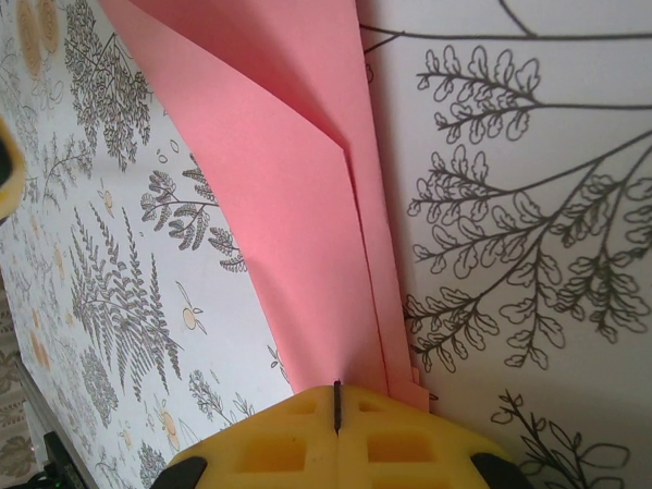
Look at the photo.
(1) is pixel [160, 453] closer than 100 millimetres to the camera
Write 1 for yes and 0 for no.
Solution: 0
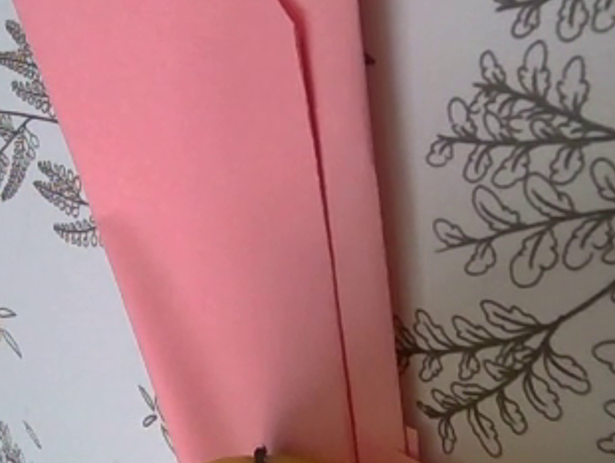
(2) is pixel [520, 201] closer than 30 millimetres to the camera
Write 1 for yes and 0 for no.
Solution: 0
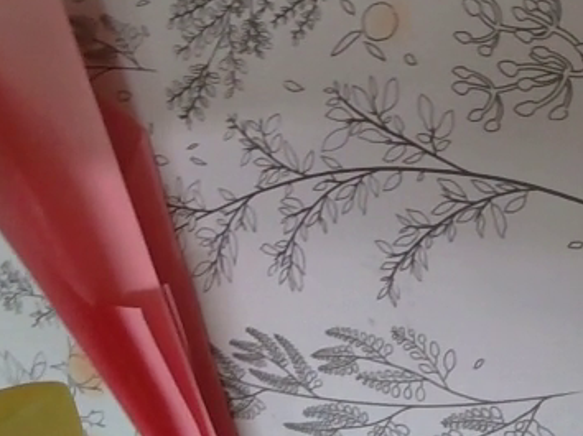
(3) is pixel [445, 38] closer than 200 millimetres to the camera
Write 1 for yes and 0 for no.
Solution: 1
